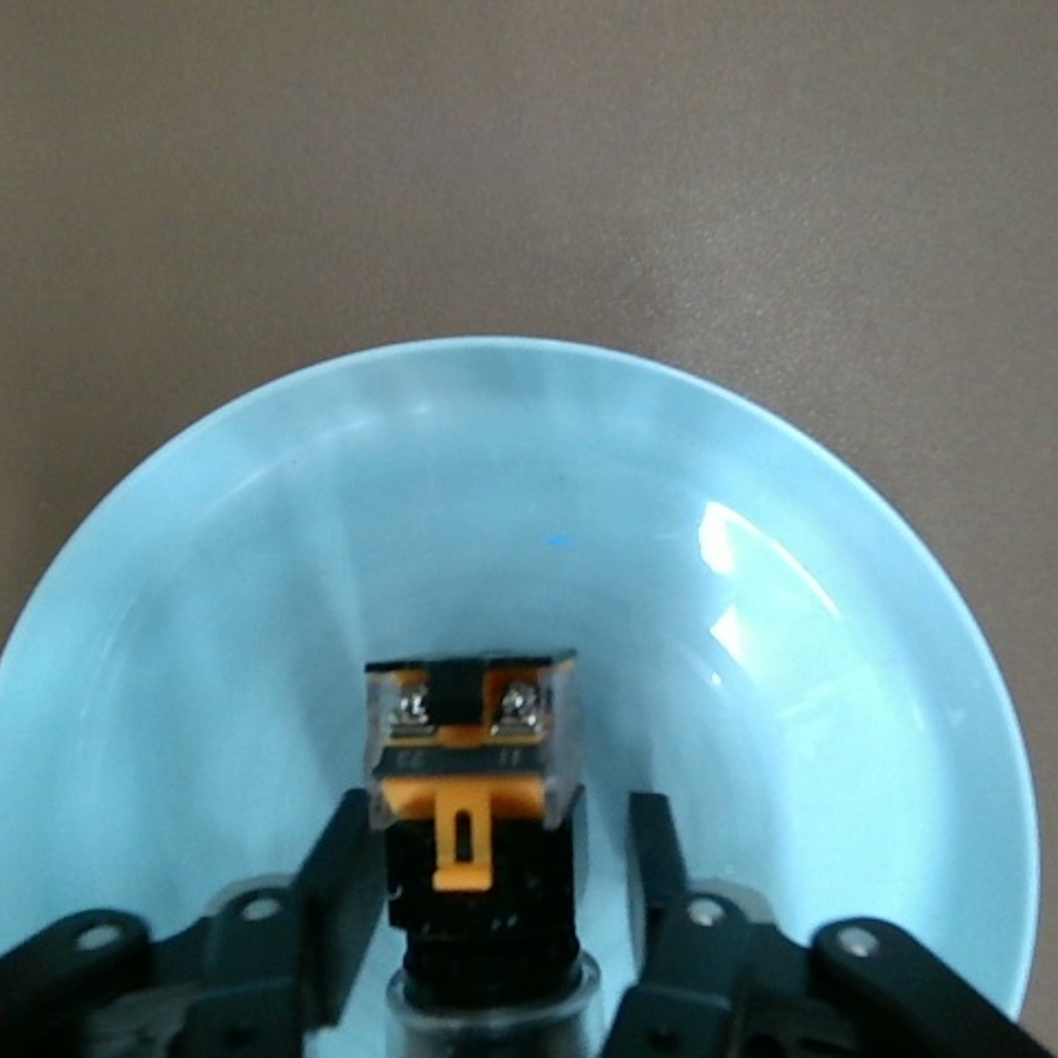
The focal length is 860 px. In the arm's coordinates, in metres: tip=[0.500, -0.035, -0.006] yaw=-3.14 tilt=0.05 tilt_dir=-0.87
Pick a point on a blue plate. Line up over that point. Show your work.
Blue plate: at (739, 554)
Spot straight below the gripper: (511, 842)
Offset right in the image: about 0.042 m
Offset up in the image: about 0.056 m
Image right, in the arm's axes = (cos(yaw), sin(yaw)) = (cos(-3.14), sin(-3.14)) = (-1.000, -0.002)
Image up, in the arm's axes = (-sin(yaw), cos(yaw)) = (0.002, -1.000)
Move = offset right * image right + offset up * image up = 0.042 * (-1.000, -0.002) + 0.056 * (0.002, -1.000) = (-0.042, -0.056) m
Goal = tip + move = (0.500, -0.035) + (-0.042, -0.056) = (0.458, -0.091) m
Length of the move = sqrt((-0.042)^2 + (-0.056)^2) = 0.070 m
Lined up before moving (within 0.02 m)? 0.070 >= 0.02, so no
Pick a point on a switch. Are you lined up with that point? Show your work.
Switch: at (472, 761)
Spot straight below the gripper: (511, 842)
Offset right in the image: about -0.001 m
Offset up in the image: about 0.029 m
Image right, in the arm's axes = (cos(yaw), sin(yaw)) = (cos(-3.14), sin(-3.14)) = (-1.000, -0.002)
Image up, in the arm's axes = (-sin(yaw), cos(yaw)) = (0.002, -1.000)
Move = offset right * image right + offset up * image up = -0.001 * (-1.000, -0.002) + 0.029 * (0.002, -1.000) = (0.001, -0.029) m
Goal = tip + move = (0.500, -0.035) + (0.001, -0.029) = (0.501, -0.064) m
Length of the move = sqrt(0.001^2 + (-0.029)^2) = 0.029 m
Lined up (within 0.02 m)? 0.029 >= 0.02, so no
